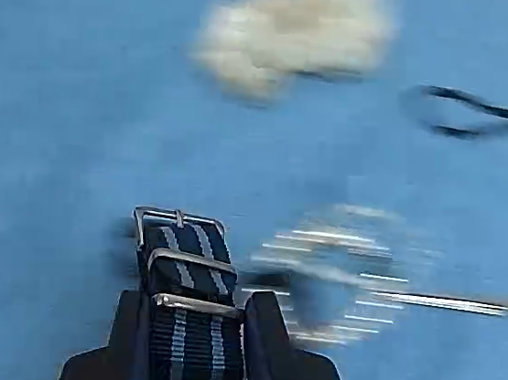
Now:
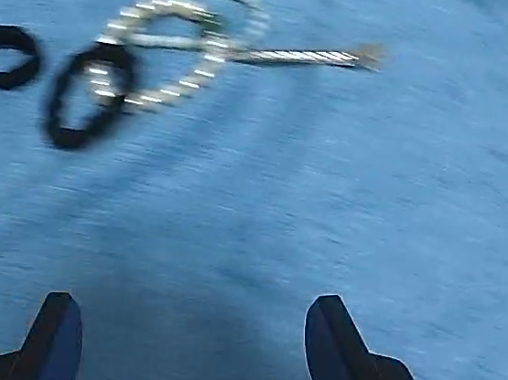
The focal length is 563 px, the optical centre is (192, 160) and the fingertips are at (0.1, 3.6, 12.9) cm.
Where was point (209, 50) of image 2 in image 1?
[370, 289]
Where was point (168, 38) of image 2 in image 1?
[338, 272]
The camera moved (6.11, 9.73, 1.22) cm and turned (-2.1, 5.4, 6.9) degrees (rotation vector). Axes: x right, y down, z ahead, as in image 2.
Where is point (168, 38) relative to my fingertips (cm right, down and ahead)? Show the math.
In image 1: (338, 272)
Lens distortion: small
Corrected for the turn = (338, 272) rotated by (2.1, -5.4, -6.9) degrees = (293, 234)
Parallax in y = 234 − 38 = 196 px
Pixels from centre = 234 − 160 = 74 px
Depth = (focal length × move down − pixels from centre × move ahead) / parallax = (563 × 9.73 − 74 × 1.22) / 196 = (5477.99 − 90.28) / 196 = 5387.71 / 196 = 27.5 cm
Right of the camera = (x − centre x) × depth / focal length = (168 − 192) × 27.5 / 563 = -1.2 cm
Down from the camera = (y − centre y) × depth / focal length = (38 − 160) × 27.5 / 563 = -6.0 cm
From the fingertips = (right, down, depth) − fingertips = (-1.2, -6.0, 27.5) − (0.1, 3.6, 12.9) = (-1.3, -9.6, 14.6) cm
If I closed now, would that point be between the fingertips? no
